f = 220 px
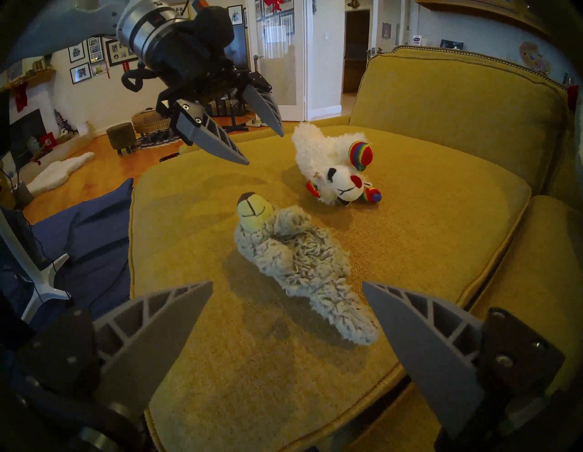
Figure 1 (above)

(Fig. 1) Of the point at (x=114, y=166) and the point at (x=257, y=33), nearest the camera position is the point at (x=114, y=166).
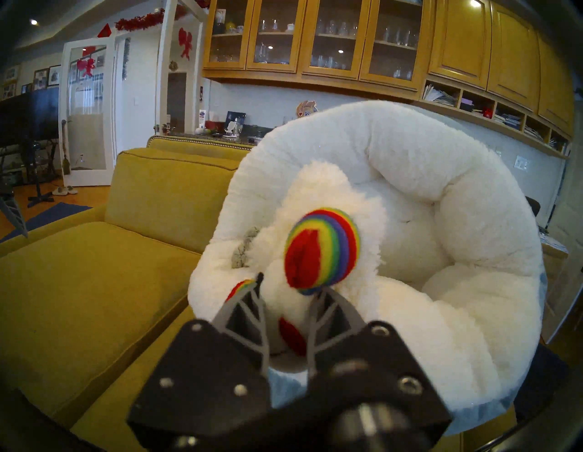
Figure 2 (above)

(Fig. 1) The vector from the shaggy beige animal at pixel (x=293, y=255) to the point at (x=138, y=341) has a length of 11.3 centimetres.
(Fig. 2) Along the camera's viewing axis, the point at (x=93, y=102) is 246.1 centimetres out.
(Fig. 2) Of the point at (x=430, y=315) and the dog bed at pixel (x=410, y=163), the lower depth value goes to the point at (x=430, y=315).
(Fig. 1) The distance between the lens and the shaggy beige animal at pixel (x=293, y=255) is 16.1 centimetres.
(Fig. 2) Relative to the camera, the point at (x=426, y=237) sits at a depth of 36.1 centimetres.
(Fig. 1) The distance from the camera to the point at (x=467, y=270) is 21.6 centimetres.
